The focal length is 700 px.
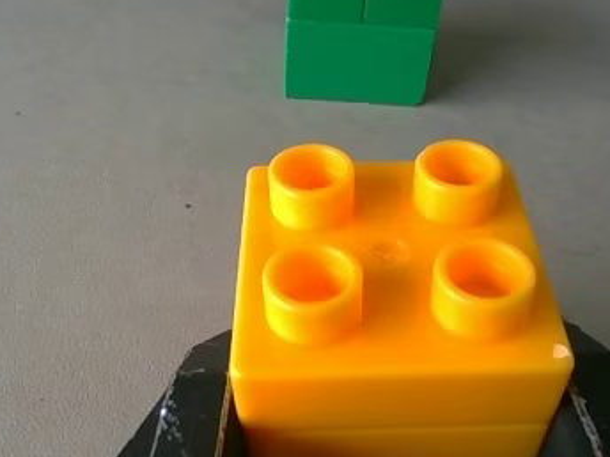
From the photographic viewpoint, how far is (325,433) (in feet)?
0.235

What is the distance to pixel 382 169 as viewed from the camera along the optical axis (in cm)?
8.8

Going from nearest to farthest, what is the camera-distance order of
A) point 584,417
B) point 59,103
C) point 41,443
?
point 584,417 → point 41,443 → point 59,103

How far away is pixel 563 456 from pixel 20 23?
0.172m

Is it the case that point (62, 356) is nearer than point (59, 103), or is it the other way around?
point (62, 356)

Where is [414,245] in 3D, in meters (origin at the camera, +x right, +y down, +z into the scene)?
(0.012, 0.002, 0.077)

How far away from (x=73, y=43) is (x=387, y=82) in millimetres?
80

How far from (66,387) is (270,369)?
0.172ft

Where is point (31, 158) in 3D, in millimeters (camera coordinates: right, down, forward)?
(-57, -14, 147)

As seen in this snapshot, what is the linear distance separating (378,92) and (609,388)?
10.6 cm

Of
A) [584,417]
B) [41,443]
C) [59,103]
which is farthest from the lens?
[59,103]

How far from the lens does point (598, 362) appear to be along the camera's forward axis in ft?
0.240

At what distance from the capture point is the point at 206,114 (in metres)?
0.161

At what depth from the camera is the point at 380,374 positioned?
2.60 inches

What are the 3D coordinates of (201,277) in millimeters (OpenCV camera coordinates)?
(-18, 9, 124)

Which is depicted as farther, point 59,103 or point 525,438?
point 59,103

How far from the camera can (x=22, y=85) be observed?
0.167 meters

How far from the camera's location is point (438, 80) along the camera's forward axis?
0.173 metres

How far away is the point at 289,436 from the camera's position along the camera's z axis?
0.072 m

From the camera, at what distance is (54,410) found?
103 mm

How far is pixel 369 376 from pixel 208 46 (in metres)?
0.133

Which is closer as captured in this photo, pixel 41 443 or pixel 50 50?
pixel 41 443

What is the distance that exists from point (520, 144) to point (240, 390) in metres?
0.109
